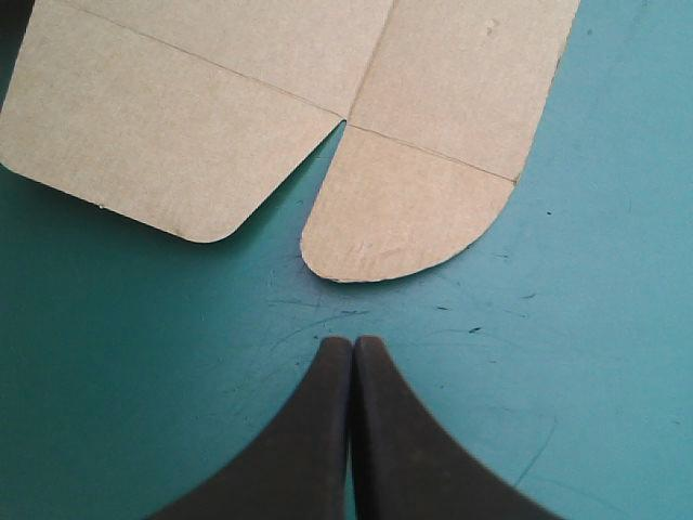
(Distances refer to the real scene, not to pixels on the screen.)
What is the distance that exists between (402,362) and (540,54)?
184 mm

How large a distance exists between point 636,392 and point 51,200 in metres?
0.32

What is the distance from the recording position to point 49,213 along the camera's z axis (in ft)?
0.95

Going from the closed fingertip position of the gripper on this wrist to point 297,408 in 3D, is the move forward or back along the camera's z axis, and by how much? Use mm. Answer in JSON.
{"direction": "back", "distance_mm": 35}

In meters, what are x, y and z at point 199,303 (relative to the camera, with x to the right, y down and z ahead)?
(-0.075, 0.036, 0.276)

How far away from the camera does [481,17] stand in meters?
0.30

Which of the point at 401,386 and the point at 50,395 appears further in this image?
the point at 50,395

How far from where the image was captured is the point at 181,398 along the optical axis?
0.27 meters

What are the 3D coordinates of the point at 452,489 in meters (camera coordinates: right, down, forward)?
(0.013, 0.031, 0.066)

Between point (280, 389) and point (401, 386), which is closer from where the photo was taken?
point (401, 386)

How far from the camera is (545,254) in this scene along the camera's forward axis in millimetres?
276

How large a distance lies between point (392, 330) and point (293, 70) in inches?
6.02

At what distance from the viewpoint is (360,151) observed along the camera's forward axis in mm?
290

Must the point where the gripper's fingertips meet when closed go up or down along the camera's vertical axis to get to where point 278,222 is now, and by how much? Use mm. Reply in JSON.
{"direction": "up", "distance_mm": 39}

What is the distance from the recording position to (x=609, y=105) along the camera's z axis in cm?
29.3

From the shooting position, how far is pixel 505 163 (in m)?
0.29

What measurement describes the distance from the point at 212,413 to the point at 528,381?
15.6 cm

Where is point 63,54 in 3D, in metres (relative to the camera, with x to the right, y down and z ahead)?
(-0.159, -0.101, 0.304)

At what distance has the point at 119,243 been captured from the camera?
0.28m

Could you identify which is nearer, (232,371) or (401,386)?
(401,386)

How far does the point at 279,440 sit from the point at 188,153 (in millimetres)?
236

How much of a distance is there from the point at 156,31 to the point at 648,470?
1.117 feet

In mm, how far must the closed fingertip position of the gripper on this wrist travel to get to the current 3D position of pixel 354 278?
149

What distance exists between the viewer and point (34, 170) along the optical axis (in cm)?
28.6

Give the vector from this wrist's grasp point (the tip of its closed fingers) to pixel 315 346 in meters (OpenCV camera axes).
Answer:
(-0.016, 0.024, 0.148)
